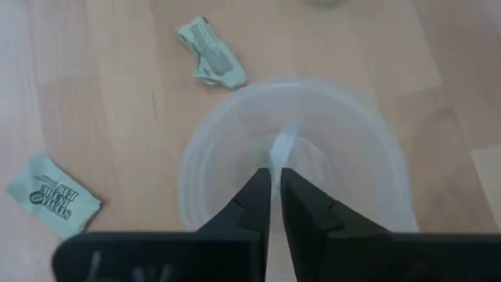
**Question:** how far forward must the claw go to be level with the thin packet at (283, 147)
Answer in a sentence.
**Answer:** The axial distance from the jaws to the thin packet at (283, 147) is 3.3cm.

